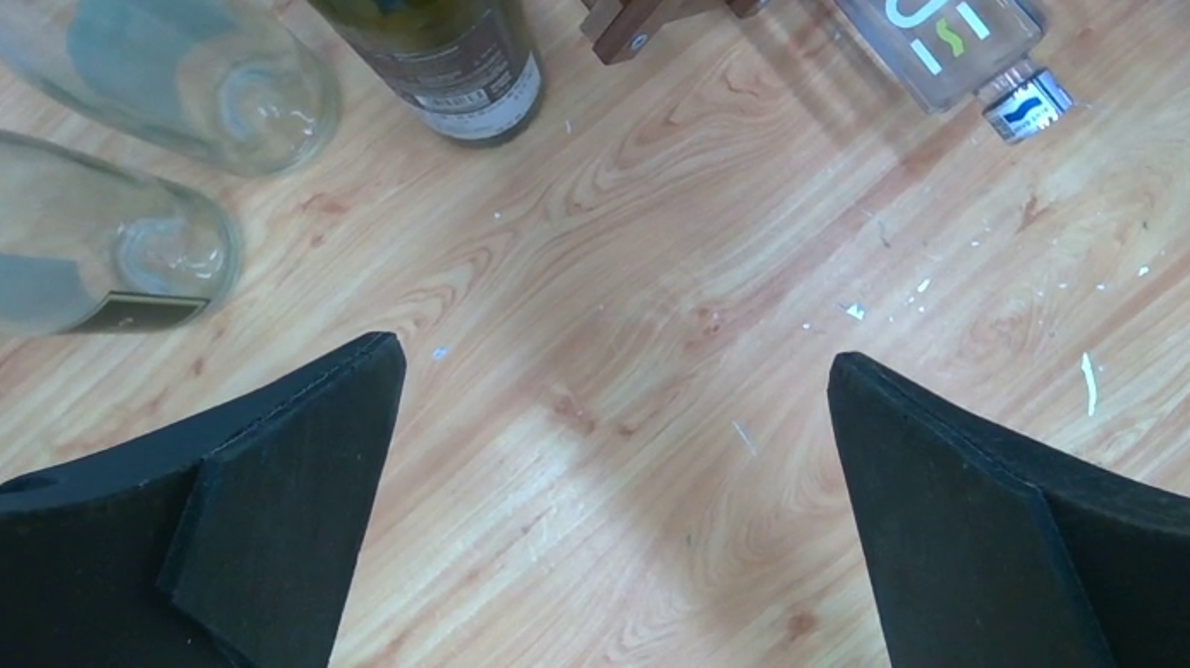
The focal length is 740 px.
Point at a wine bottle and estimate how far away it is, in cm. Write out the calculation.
Pixel: (38, 242)
Edge pixels: (46, 333), (60, 148)
Size in pixels = sqrt((60 - 46)^2 + (333 - 148)^2) = 186 px
Physical size ≈ 7.5 cm
Depth = focal length * physical size / size in pixels = 740 * 7.5 / 186 = 29.8 cm
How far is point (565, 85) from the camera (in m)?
0.425
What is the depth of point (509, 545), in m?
0.405
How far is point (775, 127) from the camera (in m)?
0.423
